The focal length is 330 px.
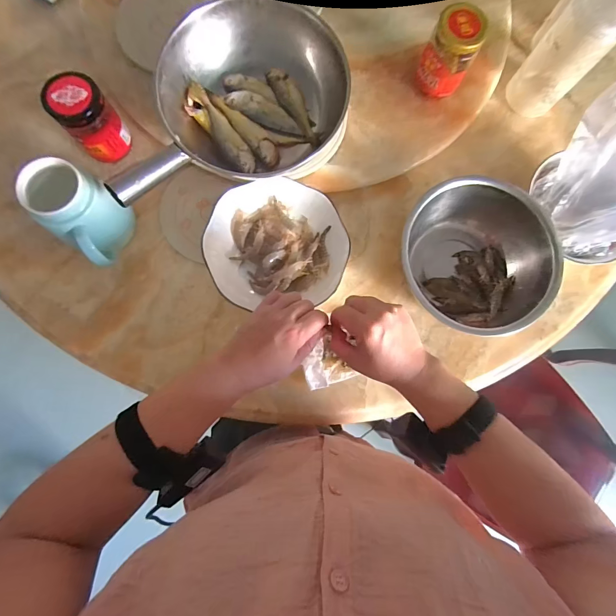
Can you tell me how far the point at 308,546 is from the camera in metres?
0.202

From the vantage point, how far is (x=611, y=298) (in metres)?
1.089

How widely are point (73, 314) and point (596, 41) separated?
0.788 m

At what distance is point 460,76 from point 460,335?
36.9cm

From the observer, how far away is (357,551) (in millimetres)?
204

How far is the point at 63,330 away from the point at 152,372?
0.137 m

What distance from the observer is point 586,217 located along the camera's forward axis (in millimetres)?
408

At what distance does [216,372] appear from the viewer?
32.3 cm

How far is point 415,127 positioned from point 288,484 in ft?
1.650

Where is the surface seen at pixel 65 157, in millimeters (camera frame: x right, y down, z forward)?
(-358, -222, 498)

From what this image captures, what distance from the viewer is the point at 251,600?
0.565 feet

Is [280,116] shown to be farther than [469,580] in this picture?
Yes

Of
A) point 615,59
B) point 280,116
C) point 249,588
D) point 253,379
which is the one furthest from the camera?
point 615,59

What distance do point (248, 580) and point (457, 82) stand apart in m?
0.607

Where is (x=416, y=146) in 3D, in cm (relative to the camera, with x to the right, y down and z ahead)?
(16.2, -24.0, 48.6)

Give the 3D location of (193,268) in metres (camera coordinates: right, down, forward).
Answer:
(-0.163, -0.056, 0.474)

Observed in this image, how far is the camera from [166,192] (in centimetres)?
49.6

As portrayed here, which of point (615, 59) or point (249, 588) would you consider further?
point (615, 59)

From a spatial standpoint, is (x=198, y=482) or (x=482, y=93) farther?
(x=482, y=93)

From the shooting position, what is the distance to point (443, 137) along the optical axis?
499 millimetres

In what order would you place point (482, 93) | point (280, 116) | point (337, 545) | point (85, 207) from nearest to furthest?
point (337, 545), point (85, 207), point (280, 116), point (482, 93)

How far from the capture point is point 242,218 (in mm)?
468

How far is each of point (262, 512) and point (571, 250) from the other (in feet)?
1.732
